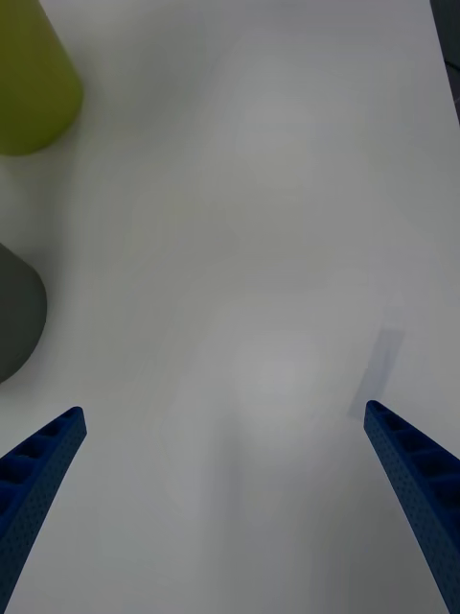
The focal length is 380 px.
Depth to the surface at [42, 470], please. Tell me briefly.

4.8 inches from the camera.

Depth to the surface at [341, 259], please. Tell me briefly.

14.3 inches from the camera.

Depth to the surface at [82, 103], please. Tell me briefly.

19.5 inches from the camera.

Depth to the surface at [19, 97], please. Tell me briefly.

16.3 inches from the camera.

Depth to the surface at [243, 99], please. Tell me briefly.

17.6 inches from the camera.

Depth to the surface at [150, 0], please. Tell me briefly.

20.7 inches from the camera.

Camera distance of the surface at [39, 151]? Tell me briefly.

19.2 inches from the camera.

